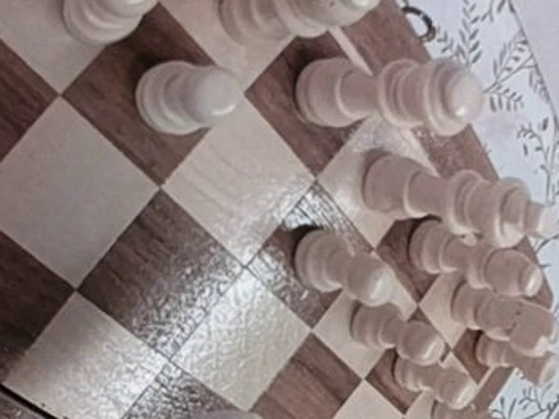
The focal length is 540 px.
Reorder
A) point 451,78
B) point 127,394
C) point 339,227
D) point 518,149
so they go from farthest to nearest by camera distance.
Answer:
point 518,149, point 339,227, point 127,394, point 451,78

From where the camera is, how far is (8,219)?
0.334 feet

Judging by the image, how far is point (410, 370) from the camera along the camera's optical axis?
0.543ft

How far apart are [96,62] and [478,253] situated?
0.110 meters

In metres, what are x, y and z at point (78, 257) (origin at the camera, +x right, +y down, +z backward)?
(-0.043, 0.010, -0.111)

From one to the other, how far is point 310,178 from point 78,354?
7.2 cm

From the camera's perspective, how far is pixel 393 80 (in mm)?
107

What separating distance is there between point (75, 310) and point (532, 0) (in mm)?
204

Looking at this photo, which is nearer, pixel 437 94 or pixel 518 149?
pixel 437 94

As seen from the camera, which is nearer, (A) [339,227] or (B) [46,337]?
(B) [46,337]

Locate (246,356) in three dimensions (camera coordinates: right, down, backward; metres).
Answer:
(-0.008, 0.039, -0.139)

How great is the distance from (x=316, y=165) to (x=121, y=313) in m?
0.062

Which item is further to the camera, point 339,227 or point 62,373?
point 339,227

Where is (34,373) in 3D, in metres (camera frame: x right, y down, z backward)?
(-0.055, 0.037, -0.110)

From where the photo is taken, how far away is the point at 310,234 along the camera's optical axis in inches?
5.55

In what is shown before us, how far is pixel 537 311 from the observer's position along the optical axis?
0.158m

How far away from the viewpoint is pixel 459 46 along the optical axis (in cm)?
19.6

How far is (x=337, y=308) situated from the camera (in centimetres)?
15.3

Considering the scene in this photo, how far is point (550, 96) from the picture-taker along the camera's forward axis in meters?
0.231

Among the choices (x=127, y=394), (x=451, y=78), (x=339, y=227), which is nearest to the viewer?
(x=451, y=78)

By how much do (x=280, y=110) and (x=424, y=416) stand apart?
127mm

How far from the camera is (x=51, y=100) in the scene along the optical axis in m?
0.102

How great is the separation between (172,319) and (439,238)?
0.082 meters
